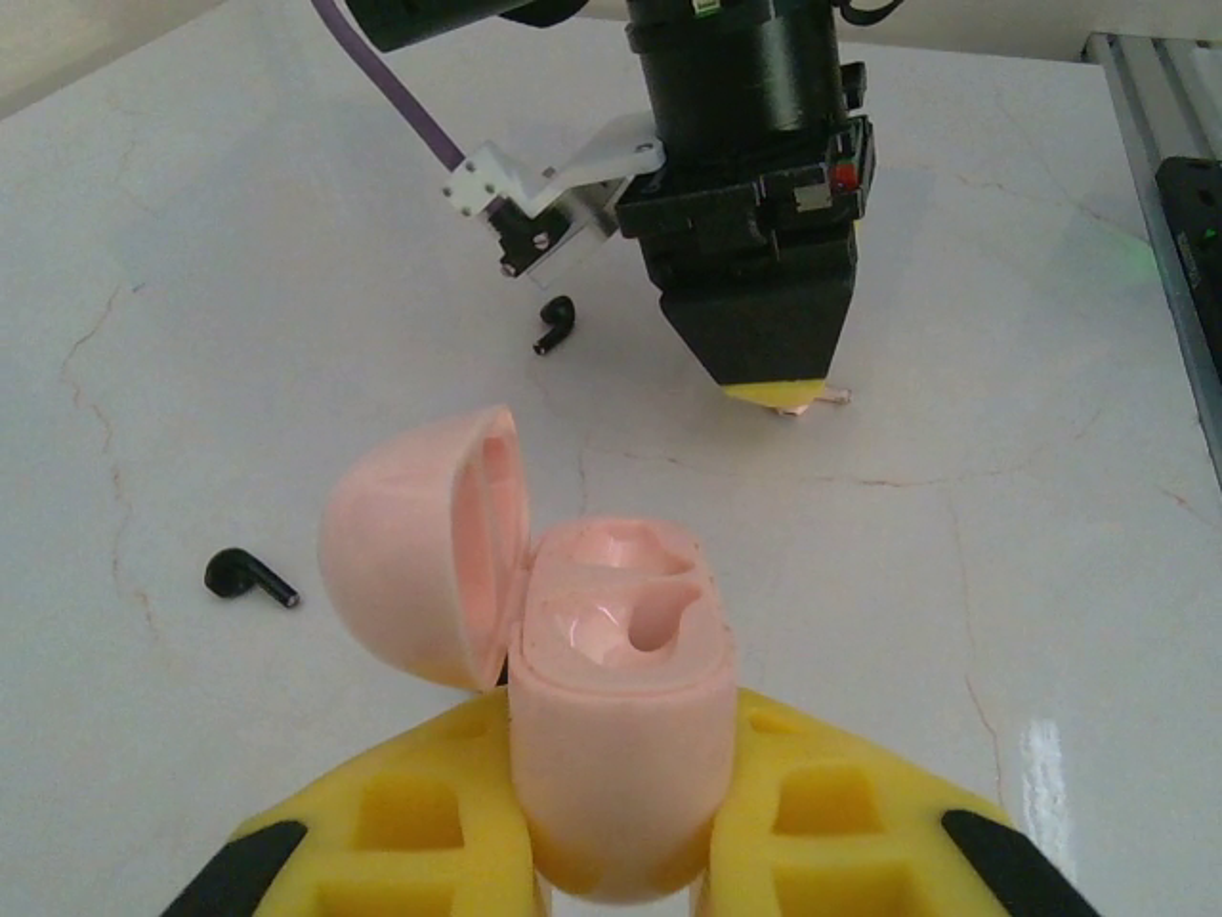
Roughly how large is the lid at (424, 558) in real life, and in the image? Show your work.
Actual size: about 2.5 cm
Endpoints: (418, 429), (431, 679)
Size in the image = sqrt((431 - 418)^2 + (679 - 429)^2) = 250 px
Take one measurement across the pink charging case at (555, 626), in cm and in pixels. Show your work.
Actual size: about 4.5 cm
Endpoints: (405, 435), (709, 822)
Size in the image = sqrt((709 - 405)^2 + (822 - 435)^2) = 492 px
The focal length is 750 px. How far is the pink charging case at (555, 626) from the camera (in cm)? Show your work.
Depth = focal length * actual size / size in the image = 750 * 4.5 / 492 = 6.9 cm
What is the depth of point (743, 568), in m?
0.25
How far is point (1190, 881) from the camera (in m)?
0.19
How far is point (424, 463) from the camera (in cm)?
6.9
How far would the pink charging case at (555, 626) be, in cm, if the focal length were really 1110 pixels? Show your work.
Depth = focal length * actual size / size in the image = 1110 * 4.5 / 492 = 10.2 cm
